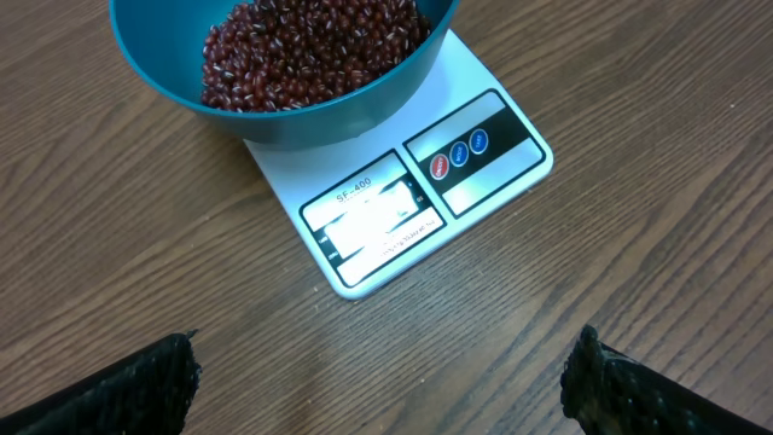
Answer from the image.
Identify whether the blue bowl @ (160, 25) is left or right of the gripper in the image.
left
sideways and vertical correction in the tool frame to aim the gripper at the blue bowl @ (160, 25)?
115 mm left and 73 mm up
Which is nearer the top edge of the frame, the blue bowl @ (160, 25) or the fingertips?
the blue bowl @ (160, 25)
